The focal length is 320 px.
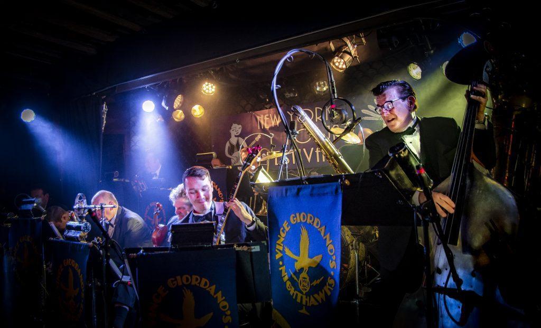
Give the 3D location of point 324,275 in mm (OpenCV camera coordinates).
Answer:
(334, 694, 2002)

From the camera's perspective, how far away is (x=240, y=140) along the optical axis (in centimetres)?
730

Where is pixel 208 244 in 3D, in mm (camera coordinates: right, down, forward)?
(-485, 633, 2535)

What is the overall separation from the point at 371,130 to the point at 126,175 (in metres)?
7.08

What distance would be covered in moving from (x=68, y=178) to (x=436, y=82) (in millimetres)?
6461

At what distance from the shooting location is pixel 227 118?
7.53m

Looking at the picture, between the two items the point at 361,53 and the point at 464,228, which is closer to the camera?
the point at 464,228

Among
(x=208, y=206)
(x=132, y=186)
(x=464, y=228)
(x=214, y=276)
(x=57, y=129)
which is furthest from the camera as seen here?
(x=132, y=186)

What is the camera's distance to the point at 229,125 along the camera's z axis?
7500 mm

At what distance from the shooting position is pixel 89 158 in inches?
213

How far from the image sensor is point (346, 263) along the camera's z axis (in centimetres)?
491

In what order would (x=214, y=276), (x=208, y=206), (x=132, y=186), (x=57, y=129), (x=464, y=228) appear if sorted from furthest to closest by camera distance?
(x=132, y=186) → (x=57, y=129) → (x=208, y=206) → (x=214, y=276) → (x=464, y=228)

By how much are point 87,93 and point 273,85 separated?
14.3ft

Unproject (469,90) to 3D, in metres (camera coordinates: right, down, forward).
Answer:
(1.29, -0.47, 2.08)

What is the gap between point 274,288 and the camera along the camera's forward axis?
2176 millimetres

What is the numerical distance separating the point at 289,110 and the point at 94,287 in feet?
15.2

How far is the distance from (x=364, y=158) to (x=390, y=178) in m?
3.73

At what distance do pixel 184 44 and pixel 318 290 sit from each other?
11.1ft

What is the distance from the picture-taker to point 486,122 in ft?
7.22

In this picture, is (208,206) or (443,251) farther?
(208,206)

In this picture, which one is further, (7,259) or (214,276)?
(7,259)

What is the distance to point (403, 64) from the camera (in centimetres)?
574

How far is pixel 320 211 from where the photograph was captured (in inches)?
81.4
